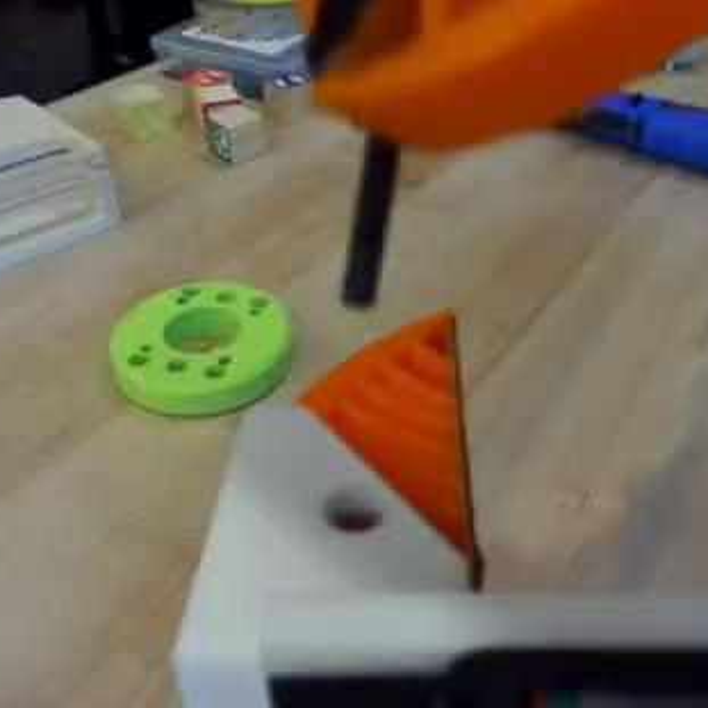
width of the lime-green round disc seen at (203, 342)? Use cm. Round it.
approximately 9 cm

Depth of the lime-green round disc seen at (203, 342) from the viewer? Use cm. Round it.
approximately 44 cm

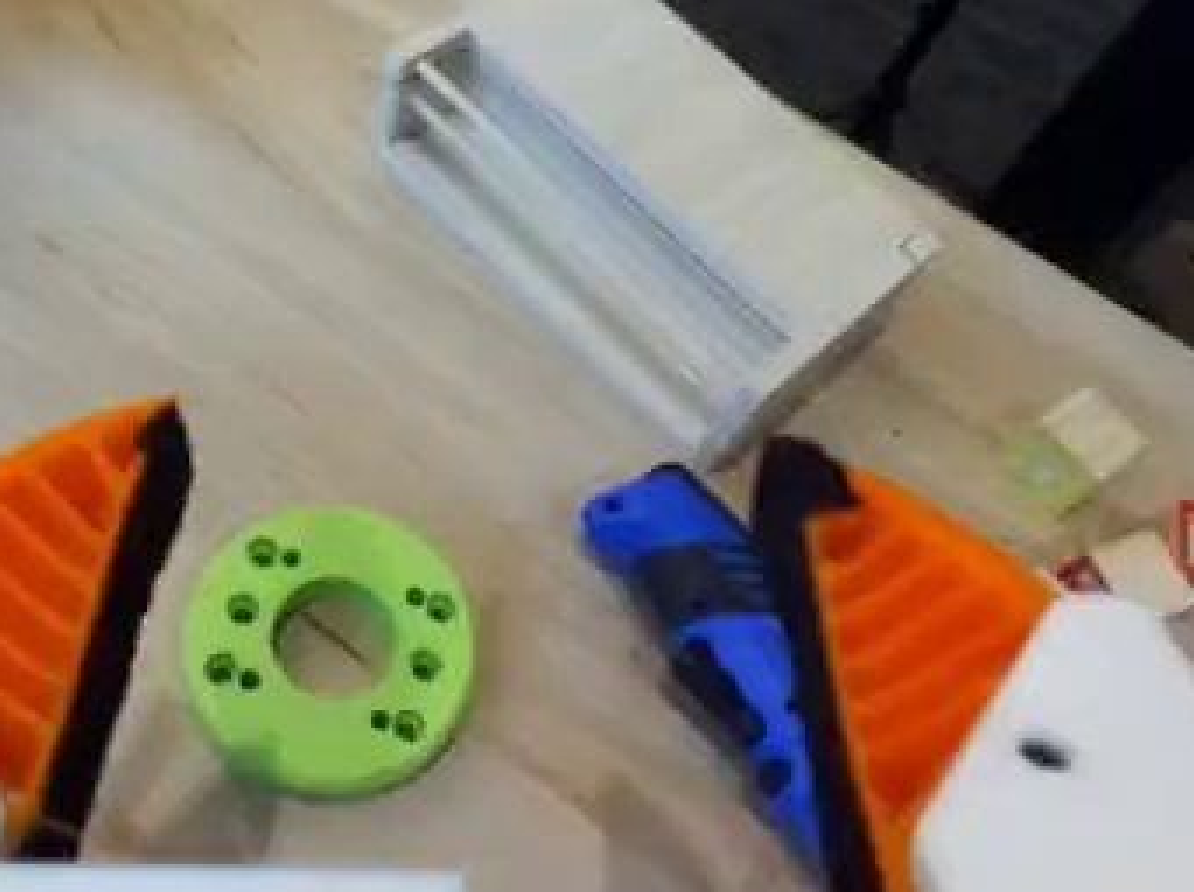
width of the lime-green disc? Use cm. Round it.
approximately 9 cm

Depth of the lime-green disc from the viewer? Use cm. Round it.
approximately 37 cm

